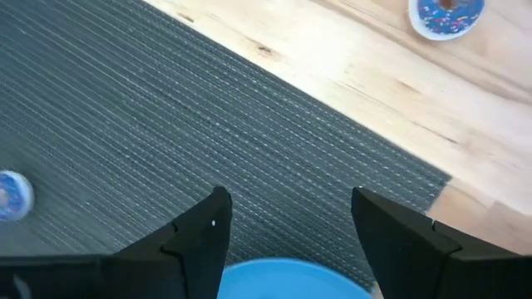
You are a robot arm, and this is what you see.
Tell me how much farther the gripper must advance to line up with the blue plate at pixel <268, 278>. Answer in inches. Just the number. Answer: 3.2
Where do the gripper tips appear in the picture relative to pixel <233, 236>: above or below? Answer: above
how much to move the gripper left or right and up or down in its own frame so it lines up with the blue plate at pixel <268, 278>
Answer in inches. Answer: 0.4 left, 5.0 down
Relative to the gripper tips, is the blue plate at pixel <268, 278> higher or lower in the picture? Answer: lower
